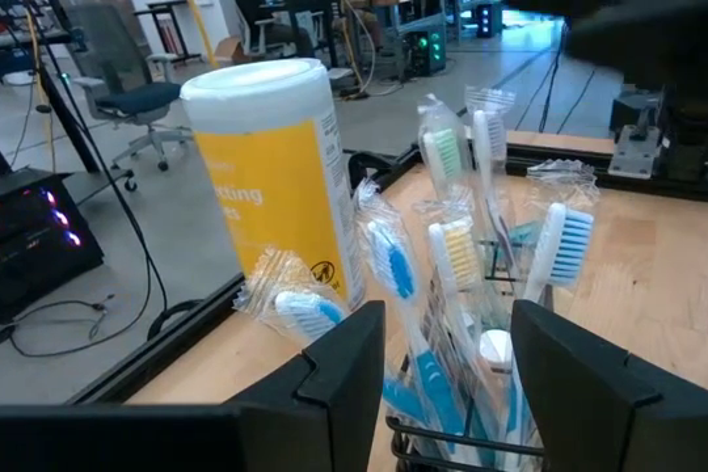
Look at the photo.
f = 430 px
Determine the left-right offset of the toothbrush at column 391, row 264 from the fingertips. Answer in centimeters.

left by 1.6 centimeters

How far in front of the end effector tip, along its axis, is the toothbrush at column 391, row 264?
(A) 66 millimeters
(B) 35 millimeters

B

